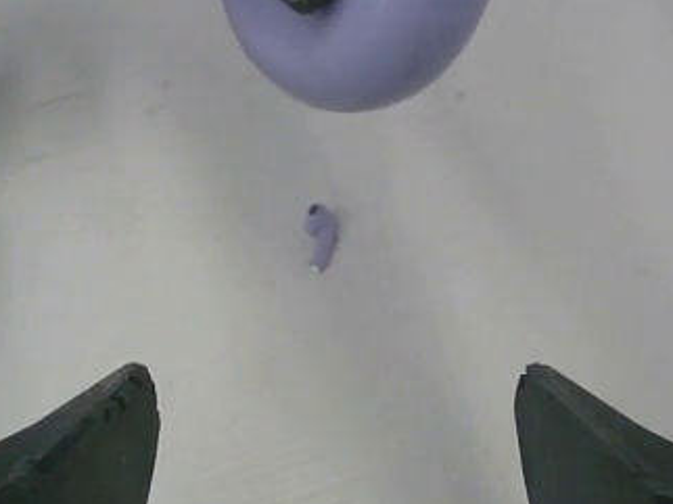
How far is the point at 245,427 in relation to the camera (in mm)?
343

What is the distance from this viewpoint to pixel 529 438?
139 millimetres

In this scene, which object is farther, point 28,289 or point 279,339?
point 28,289

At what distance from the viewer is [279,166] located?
0.421 m

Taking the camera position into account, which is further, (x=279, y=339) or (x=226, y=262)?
(x=226, y=262)

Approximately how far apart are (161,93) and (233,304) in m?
0.147

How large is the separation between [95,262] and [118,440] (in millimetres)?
290

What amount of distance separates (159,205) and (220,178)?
0.110ft

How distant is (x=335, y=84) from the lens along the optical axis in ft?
0.382

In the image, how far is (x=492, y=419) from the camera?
0.333 m

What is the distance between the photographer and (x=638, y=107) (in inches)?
16.48

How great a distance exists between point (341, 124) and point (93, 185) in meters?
0.134

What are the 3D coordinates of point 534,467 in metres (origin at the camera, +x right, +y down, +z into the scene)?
(0.033, 0.036, 0.136)

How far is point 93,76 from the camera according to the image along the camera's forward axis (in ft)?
1.546

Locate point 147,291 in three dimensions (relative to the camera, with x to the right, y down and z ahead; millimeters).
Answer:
(-90, 19, 386)

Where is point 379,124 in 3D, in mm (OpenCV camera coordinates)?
(22, -66, 429)

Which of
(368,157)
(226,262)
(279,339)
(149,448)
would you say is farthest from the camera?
(368,157)

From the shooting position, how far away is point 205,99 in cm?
45.2

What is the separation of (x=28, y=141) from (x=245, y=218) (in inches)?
5.46

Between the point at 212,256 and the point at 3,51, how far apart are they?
210mm

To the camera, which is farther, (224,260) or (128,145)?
(128,145)

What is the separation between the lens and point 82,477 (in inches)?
4.14

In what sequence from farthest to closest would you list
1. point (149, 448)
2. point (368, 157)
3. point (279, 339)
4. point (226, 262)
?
point (368, 157), point (226, 262), point (279, 339), point (149, 448)
